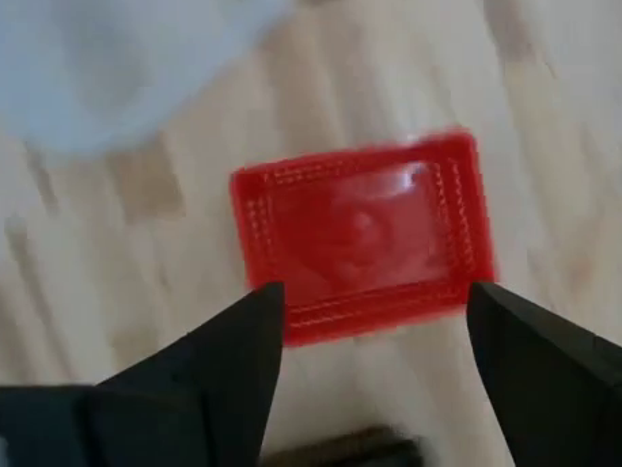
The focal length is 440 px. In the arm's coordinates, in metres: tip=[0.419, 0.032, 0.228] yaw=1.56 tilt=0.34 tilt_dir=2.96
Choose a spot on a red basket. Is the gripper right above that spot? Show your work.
Red basket: pixel (359, 236)
Spot straight below the gripper: (326, 241)
Offset right in the image ≈ 0.026 m
Offset up in the image ≈ 0.003 m
Image right, in the arm's axes = (cos(yaw), sin(yaw)) = (cos(1.56), sin(1.56)) = (0.011, 1.000)
Image up, in the arm's axes = (-sin(yaw), cos(yaw)) = (-1.000, 0.011)
Move = offset right · image right + offset up · image up = 0.026 · (0.011, 1.000) + 0.003 · (-1.000, 0.011) = (-0.003, 0.026) m
Goal = tip + move = (0.419, 0.032) + (-0.003, 0.026) = (0.416, 0.058) m
Length of the move = √((-0.003)² + 0.026²) = 0.026 m
Lined up (within 0.02 m)? 0.026 ≥ 0.02, so no
